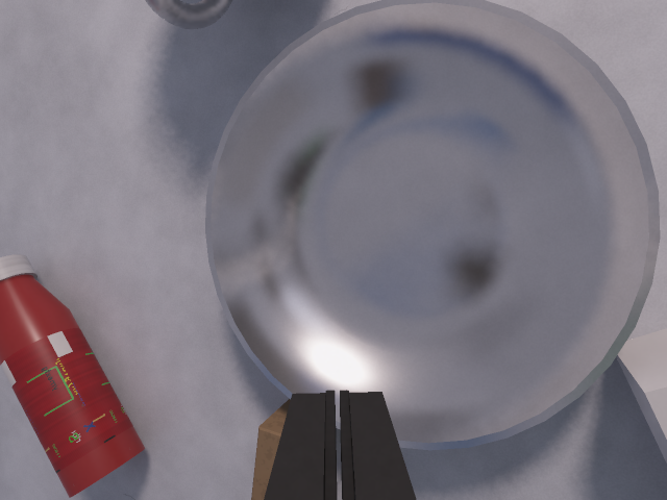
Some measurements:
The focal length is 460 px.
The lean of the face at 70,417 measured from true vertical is 46 deg.
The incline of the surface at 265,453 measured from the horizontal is 0 deg.
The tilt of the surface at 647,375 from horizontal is 90 deg.
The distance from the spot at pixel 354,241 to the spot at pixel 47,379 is 0.184 metres.
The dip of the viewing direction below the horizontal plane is 69 deg.
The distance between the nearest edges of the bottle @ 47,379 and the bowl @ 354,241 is 0.110 metres.
